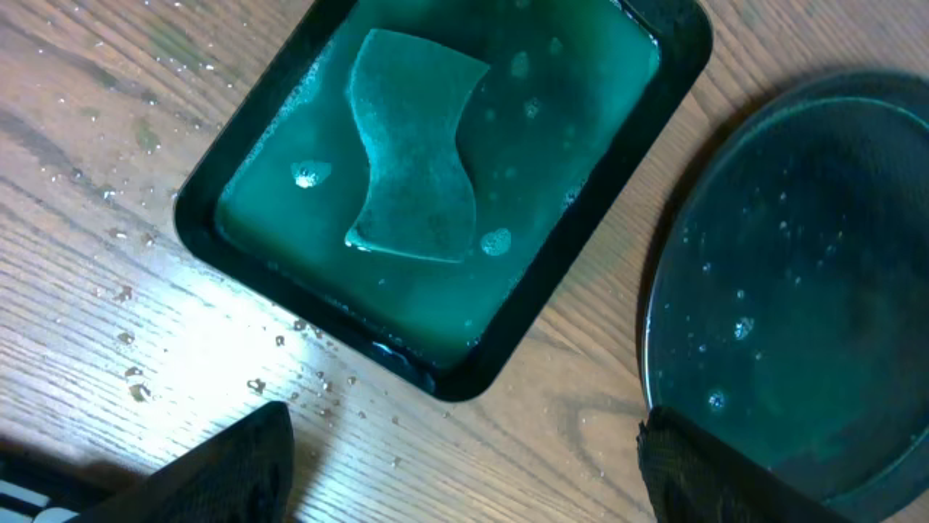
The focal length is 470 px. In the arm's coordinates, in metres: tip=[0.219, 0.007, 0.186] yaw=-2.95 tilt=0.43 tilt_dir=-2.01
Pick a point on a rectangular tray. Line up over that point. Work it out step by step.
Rectangular tray: pixel (446, 384)
Spot straight below the gripper: (381, 281)
Offset right in the picture ≈ 0.038 m
Offset up in the picture ≈ -0.064 m
Picture right, in the arm's axes = (cos(yaw), sin(yaw)) = (cos(-2.95), sin(-2.95)) = (-0.982, -0.190)
Picture up, in the arm's axes = (-sin(yaw), cos(yaw)) = (0.190, -0.982)
Move = offset right * picture right + offset up * picture up = 0.038 * (-0.982, -0.190) + (-0.064) * (0.190, -0.982) = (-0.049, 0.056) m
Target = tip + move = (0.219, 0.007) + (-0.049, 0.056) = (0.170, 0.063) m
Length of the move = sqrt((-0.049)^2 + 0.056^2) = 0.074 m
Lined up already (within 0.02 m)? 0.074 >= 0.02, so no
